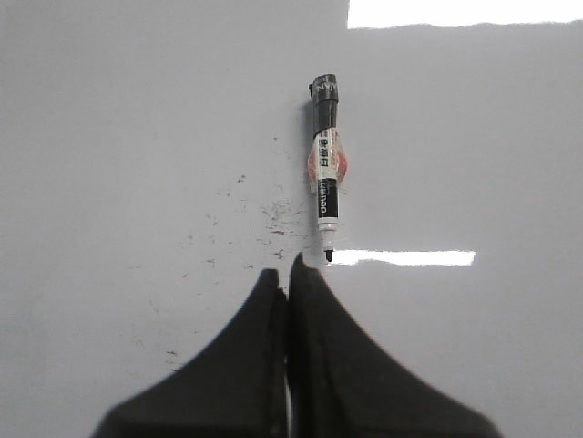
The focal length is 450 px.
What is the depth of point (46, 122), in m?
0.352
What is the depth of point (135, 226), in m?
0.338
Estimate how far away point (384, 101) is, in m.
0.355
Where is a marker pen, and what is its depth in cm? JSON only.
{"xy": [327, 178], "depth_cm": 31.8}
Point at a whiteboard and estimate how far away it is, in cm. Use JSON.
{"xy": [110, 137], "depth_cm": 35.1}
